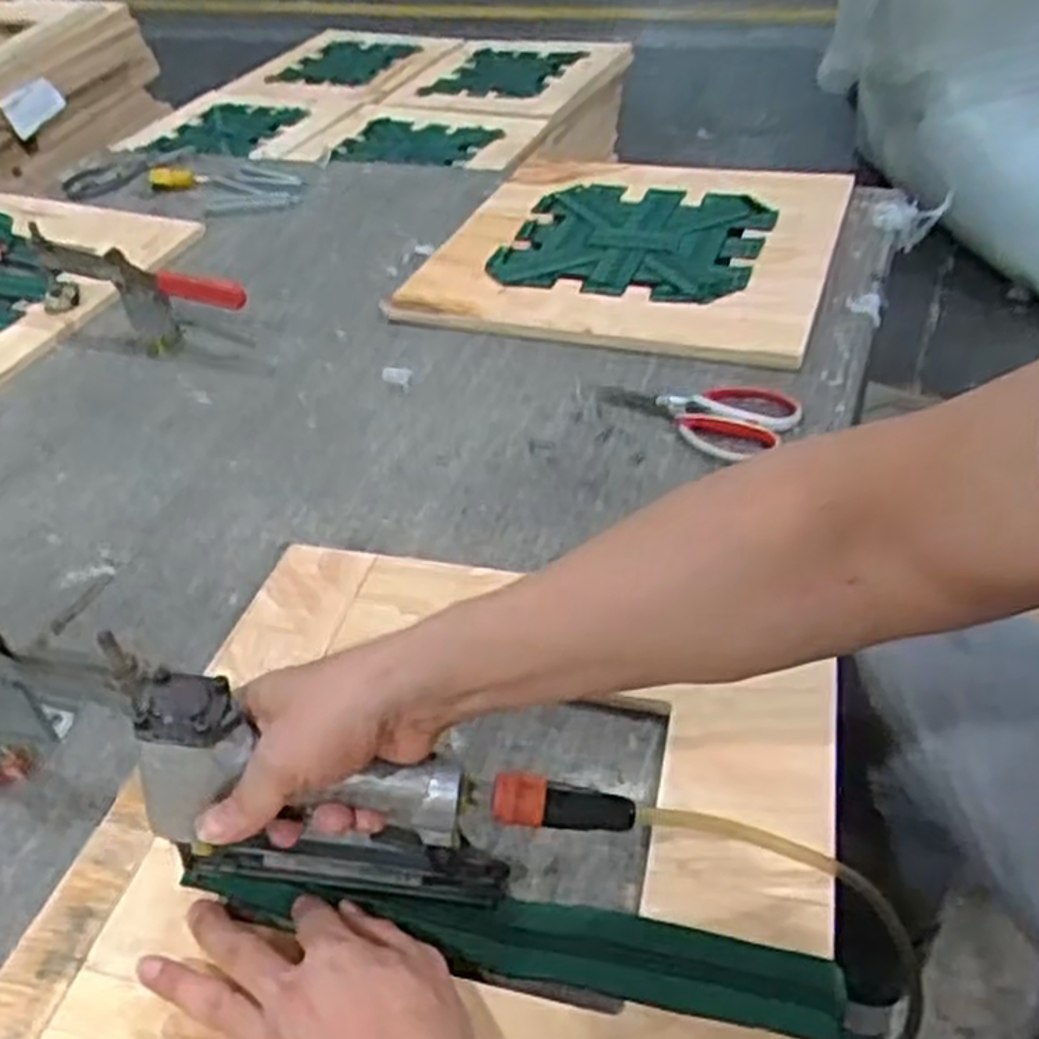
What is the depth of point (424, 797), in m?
0.52
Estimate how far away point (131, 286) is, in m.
1.08
